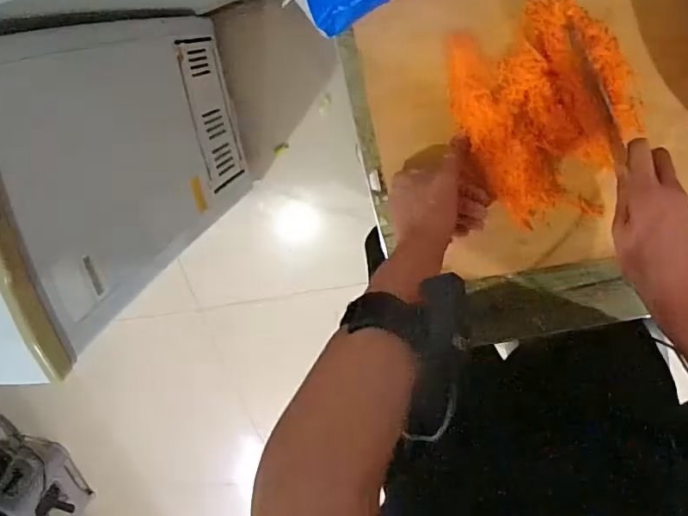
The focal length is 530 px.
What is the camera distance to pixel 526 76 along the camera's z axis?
0.470 metres

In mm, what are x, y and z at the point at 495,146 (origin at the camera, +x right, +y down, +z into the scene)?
(152, -114, 513)

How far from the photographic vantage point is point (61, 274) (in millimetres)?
826

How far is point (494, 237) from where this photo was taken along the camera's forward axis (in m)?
0.613

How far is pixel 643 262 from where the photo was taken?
0.387 m

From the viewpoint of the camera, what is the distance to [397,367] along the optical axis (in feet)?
1.195

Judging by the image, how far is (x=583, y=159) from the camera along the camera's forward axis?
509mm

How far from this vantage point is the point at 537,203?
0.566m

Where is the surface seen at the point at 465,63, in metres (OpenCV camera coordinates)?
(0.115, -0.194, 0.491)

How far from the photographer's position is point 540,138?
0.507 meters

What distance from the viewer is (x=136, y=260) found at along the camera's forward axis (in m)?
1.070

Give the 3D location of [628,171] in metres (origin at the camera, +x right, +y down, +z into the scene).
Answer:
(0.241, -0.075, 0.402)
